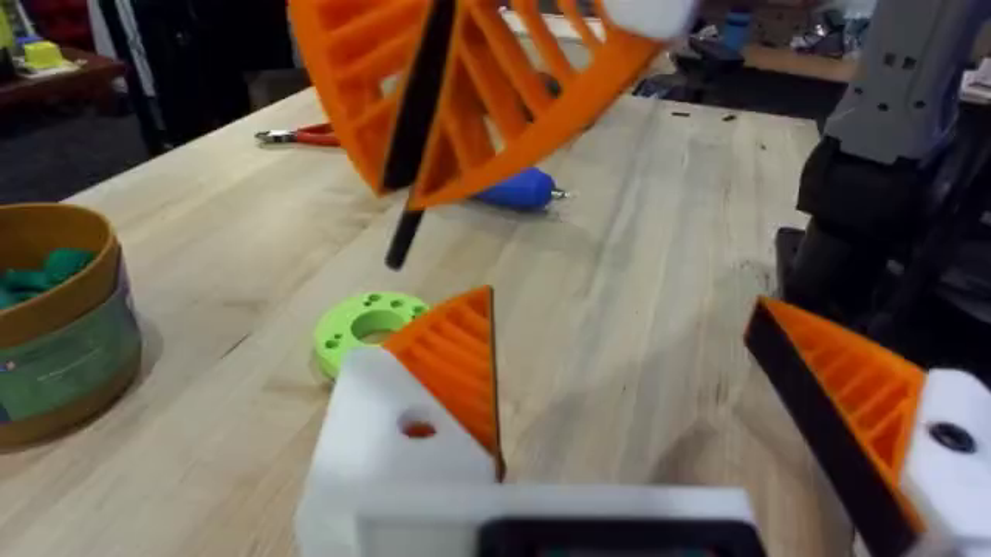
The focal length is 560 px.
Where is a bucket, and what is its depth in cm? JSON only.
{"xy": [56, 334], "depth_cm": 30.8}
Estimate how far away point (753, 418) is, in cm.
37.1
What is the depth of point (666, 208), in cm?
60.7
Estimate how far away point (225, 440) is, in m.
0.344
